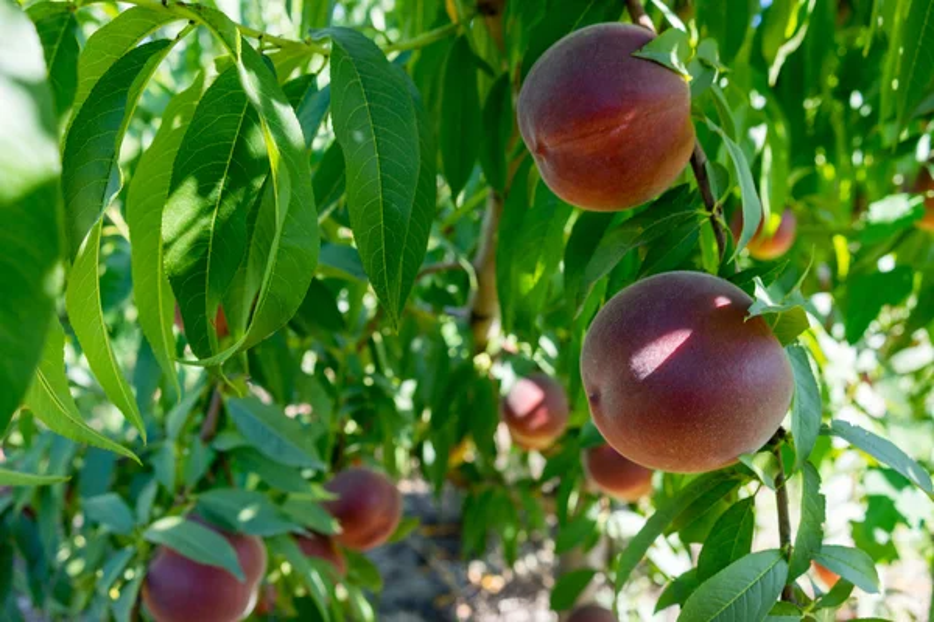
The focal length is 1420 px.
depth to the ripe red peach at pixel [684, 373]: 506 mm
the ripe red peach at pixel [684, 373] width estimate: 73 mm
